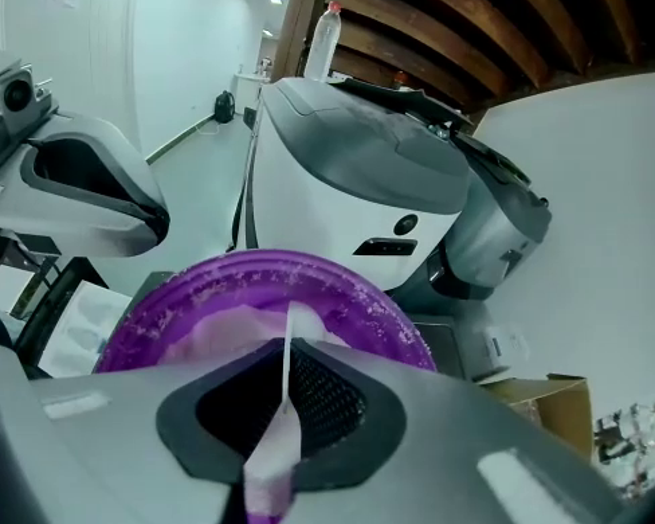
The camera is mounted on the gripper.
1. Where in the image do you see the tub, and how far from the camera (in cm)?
[257, 293], 13.6 cm
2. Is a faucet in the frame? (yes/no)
No
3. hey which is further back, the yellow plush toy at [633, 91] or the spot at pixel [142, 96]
No yellow plush toy visible
